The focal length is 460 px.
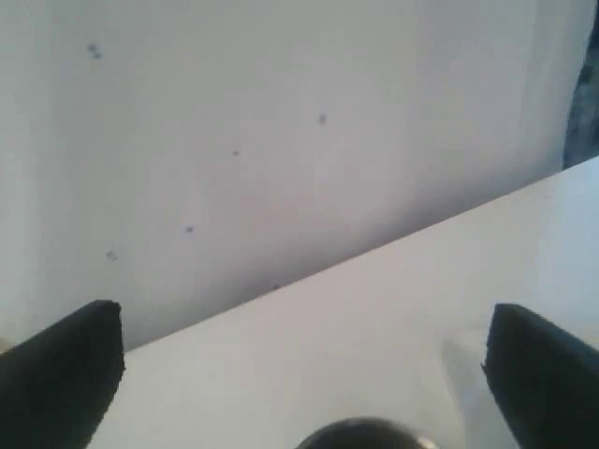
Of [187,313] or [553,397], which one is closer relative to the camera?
[553,397]

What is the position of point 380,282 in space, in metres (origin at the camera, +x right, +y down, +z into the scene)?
(0.084, 0.080, 0.471)

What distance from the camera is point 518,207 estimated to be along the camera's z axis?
551 mm

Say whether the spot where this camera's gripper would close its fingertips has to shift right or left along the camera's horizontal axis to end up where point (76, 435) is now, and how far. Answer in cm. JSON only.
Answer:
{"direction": "left", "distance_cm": 4.8}

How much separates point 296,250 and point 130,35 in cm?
28.6

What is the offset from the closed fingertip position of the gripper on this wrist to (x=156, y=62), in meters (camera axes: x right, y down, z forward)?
(-0.111, -0.141, 0.239)

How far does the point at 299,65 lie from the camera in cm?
42.0

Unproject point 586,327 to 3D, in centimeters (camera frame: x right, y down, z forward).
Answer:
(24.8, 10.7, 40.0)

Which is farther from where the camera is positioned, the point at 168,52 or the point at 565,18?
the point at 565,18

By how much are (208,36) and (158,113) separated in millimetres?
73

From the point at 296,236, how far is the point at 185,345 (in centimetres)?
16.4

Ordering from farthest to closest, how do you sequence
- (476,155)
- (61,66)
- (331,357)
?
(476,155), (331,357), (61,66)

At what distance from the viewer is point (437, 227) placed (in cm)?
53.5

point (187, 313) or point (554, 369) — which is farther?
point (187, 313)

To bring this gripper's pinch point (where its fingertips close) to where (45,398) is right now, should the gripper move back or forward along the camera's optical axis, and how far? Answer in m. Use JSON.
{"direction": "back", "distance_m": 0.033}

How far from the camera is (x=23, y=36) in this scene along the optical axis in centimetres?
31.1

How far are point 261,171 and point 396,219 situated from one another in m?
0.220

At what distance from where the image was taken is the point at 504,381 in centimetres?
11.1

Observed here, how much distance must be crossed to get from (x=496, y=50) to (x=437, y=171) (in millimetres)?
155

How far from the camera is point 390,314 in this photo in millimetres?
434

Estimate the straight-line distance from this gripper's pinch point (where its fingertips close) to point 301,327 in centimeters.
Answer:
32.6

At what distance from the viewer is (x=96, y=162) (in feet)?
1.216

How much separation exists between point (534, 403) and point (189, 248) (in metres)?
0.389

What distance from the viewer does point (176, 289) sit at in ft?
1.546

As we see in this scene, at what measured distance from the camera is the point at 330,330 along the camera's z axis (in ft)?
1.401

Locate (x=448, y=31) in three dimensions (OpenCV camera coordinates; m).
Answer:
(0.158, -0.182, 0.489)

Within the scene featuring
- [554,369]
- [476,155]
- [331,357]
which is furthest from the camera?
[476,155]
